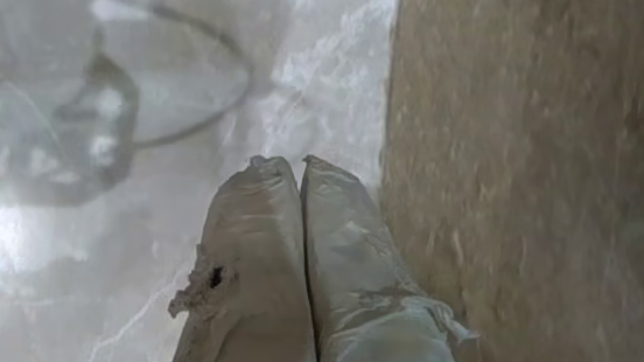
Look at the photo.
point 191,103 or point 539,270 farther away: point 191,103
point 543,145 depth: 17.7 inches
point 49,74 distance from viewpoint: 21.9 inches
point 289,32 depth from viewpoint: 23.4 inches
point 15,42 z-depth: 21.2 inches
